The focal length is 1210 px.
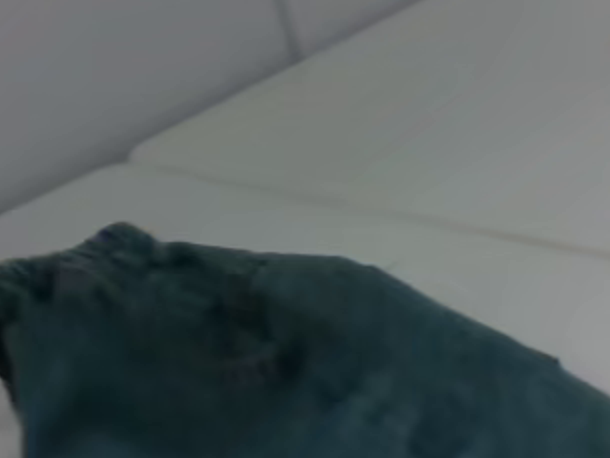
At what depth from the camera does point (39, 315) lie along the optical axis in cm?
51.6

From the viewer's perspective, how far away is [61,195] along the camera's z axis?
874 mm

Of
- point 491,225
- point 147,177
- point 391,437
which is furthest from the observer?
point 147,177

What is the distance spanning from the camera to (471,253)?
0.582 m

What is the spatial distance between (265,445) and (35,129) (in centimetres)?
48.6

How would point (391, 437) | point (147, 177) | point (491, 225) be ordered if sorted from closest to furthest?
point (391, 437), point (491, 225), point (147, 177)

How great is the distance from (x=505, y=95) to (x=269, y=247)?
0.650ft

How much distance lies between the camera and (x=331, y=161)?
0.774 m

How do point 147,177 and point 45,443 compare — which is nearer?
point 45,443

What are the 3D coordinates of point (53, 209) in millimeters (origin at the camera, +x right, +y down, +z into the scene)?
(-179, -14, 854)

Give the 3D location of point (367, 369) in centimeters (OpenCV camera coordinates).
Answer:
(2.4, 5.4, 47.4)

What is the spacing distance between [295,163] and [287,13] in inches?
9.07

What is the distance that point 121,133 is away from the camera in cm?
92.7

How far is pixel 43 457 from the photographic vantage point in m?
0.481

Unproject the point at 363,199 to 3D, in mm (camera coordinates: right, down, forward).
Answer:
(33, -17, 701)

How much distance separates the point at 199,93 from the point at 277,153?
0.529 feet

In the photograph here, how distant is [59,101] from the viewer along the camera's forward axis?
0.889 m

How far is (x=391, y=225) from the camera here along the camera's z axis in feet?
2.127

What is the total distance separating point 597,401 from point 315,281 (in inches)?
5.27

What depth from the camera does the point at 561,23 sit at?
2.811 feet

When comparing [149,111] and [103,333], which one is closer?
[103,333]

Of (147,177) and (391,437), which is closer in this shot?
(391,437)

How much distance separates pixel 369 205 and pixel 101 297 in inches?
8.20
